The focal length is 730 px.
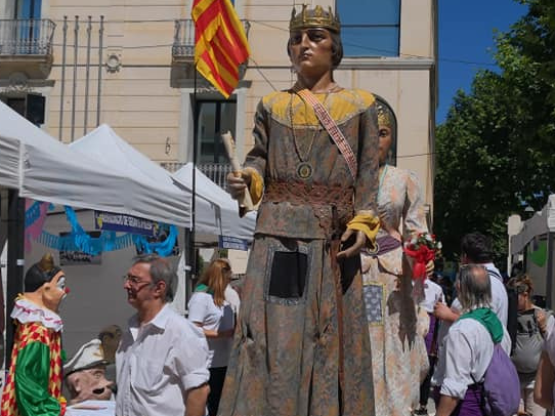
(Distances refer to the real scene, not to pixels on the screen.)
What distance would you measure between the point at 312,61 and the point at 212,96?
15.3 meters

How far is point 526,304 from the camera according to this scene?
587 cm

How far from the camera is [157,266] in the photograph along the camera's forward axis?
3.31m

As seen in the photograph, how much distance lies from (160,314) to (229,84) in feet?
22.7

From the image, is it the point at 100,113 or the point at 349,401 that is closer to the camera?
the point at 349,401

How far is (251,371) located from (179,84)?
15807mm

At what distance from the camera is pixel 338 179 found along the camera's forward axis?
470 cm

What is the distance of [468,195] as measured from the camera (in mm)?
30303

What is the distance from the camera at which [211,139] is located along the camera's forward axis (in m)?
19.9

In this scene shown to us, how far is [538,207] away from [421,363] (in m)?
25.5

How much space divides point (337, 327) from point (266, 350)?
465mm

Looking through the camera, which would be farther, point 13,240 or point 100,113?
point 100,113

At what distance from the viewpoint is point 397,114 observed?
18882 millimetres

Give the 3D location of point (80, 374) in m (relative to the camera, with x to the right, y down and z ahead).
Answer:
(-1.40, 1.19, 5.32)

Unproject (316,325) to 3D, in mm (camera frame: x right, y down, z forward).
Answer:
(247, 733, 4529)

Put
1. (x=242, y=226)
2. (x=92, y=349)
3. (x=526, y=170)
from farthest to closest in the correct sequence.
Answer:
(x=526, y=170)
(x=242, y=226)
(x=92, y=349)

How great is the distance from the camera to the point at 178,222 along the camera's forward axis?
7183mm

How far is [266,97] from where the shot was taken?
4872 mm

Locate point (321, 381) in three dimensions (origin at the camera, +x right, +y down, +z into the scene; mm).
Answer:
(267, 1066, 4433)

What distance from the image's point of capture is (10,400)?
4.04 m

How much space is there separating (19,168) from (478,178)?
90.6 ft

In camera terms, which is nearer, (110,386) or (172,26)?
(110,386)

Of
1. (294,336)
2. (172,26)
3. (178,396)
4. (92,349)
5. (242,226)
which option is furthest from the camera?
(172,26)
